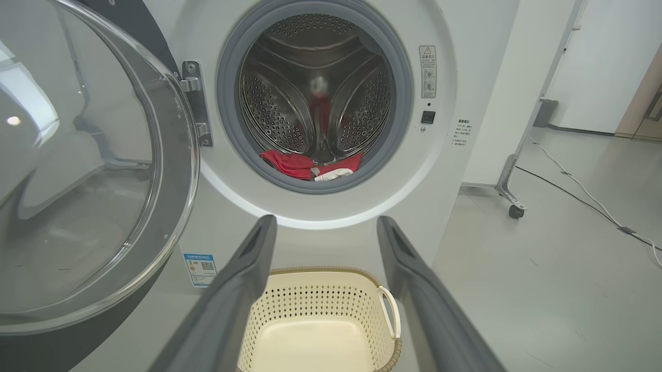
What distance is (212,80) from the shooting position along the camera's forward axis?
1.298ft

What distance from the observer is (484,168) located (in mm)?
1154

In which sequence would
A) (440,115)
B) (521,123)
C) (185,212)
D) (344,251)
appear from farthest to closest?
(521,123) → (344,251) → (440,115) → (185,212)

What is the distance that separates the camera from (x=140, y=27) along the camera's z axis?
0.894 ft

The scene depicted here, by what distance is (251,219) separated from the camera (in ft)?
1.70

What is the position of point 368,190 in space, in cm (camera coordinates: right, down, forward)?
(7.4, -1.9, 50.5)

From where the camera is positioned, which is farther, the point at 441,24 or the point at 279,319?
the point at 279,319

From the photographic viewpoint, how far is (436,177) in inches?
18.83

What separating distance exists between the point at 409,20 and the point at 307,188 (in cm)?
32.6

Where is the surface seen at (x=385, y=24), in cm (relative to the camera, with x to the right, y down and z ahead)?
(8.0, -26.1, 36.3)

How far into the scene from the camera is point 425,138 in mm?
448

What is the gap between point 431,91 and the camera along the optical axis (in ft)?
1.35

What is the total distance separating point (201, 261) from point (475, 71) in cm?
64.8

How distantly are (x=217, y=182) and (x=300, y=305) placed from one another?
0.29 m

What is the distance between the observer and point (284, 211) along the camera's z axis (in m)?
0.52

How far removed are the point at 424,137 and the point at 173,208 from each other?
40.6 centimetres

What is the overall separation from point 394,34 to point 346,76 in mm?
334

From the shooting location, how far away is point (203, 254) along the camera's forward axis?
22.15 inches

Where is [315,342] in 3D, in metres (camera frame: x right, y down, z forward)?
(-0.031, 0.279, 0.490)

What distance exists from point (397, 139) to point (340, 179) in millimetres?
131

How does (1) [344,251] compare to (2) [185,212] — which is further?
(1) [344,251]

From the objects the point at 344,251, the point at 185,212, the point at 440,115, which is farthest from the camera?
the point at 344,251
